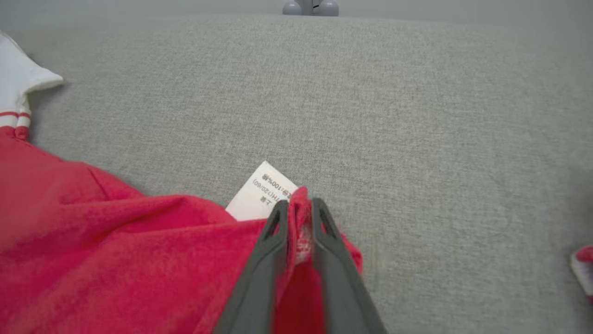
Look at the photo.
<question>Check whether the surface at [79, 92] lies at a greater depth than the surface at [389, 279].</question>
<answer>yep</answer>
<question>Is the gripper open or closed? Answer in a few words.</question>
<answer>Closed, or nearly so.</answer>
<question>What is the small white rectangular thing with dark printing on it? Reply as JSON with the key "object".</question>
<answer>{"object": "label"}</answer>
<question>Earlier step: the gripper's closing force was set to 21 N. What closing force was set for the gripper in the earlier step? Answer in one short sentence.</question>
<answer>The closing force was set to 21 N.</answer>
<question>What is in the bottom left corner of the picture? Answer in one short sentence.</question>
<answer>It is a piece of soft red cloth.</answer>
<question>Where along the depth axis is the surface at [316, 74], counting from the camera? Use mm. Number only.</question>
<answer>165</answer>
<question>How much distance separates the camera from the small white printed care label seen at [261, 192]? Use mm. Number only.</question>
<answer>112</answer>
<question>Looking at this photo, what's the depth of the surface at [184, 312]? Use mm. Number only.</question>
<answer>91</answer>
